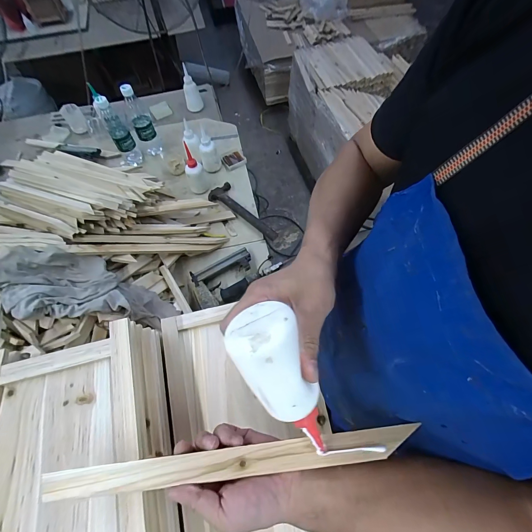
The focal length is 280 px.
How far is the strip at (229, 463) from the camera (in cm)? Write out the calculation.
Edges: (40, 489), (404, 441)
Actual span across the line of sight ~ 39.0 cm
Apparent span = sqrt((404 - 40)**2 + (489 - 441)**2) = 367 px
Depth = focal length * actual span / apparent span = 280 * 39.0 / 367 = 29.8 cm
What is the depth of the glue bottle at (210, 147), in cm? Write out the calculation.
Edges: (200, 124), (214, 172)
Actual span across the line of sight ~ 16.4 cm
Apparent span = sqrt((214 - 200)**2 + (172 - 124)**2) = 50 px
Depth = focal length * actual span / apparent span = 280 * 16.4 / 50 = 91.8 cm
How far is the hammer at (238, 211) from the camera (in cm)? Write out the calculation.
Edges: (211, 190), (277, 235)
Actual span across the line of sight ~ 24.8 cm
Apparent span = sqrt((277 - 211)**2 + (235 - 190)**2) = 80 px
Depth = focal length * actual span / apparent span = 280 * 24.8 / 80 = 86.8 cm
